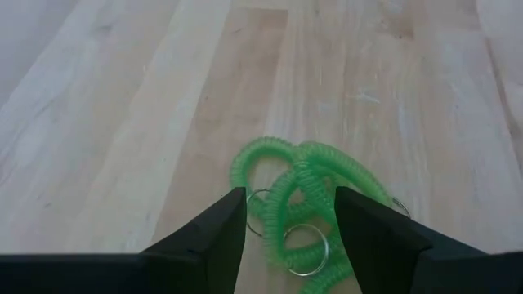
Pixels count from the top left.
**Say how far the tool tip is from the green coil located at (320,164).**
About 2.8 centimetres.

